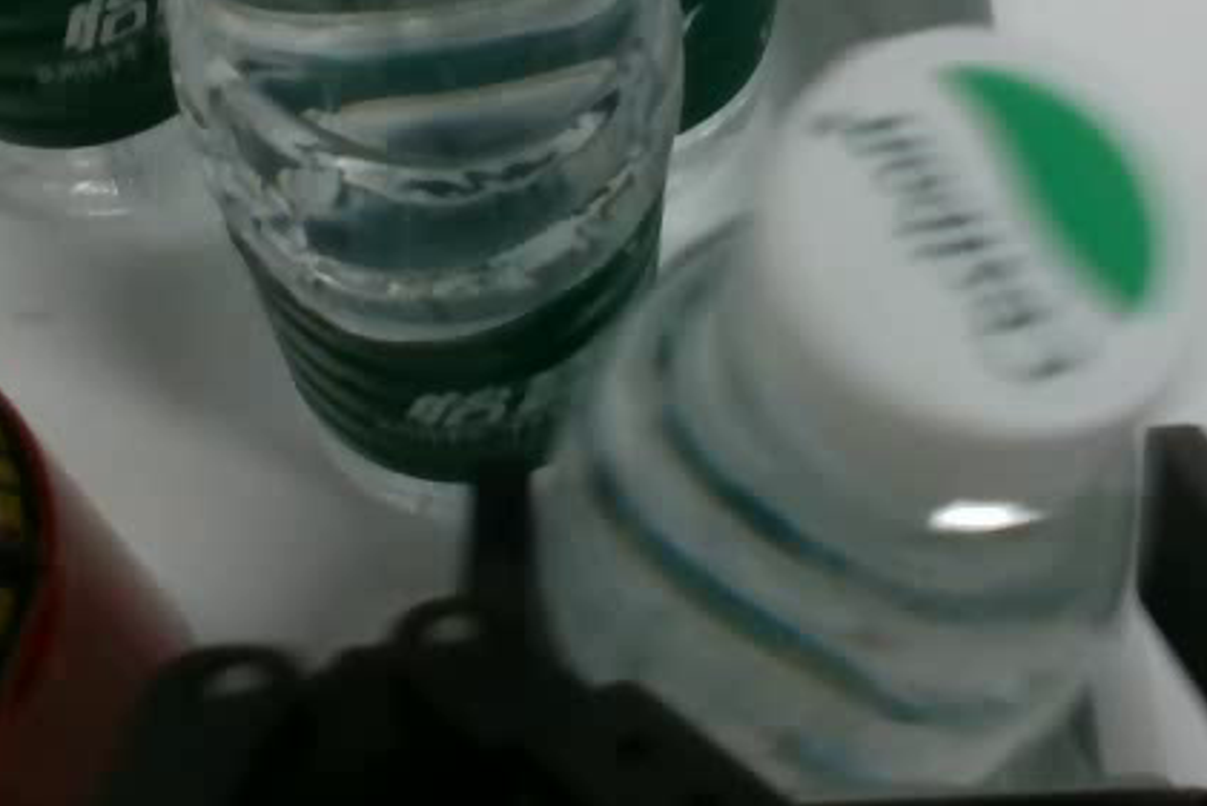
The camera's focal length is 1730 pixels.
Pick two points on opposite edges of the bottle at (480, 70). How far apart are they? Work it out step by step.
Real span ≈ 5.6 cm
Edges: (176, 70), (678, 70)
Span in pixels = 678 - 176 = 502 px
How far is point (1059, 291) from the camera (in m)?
0.11
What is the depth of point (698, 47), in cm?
26.4
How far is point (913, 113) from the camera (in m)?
0.12
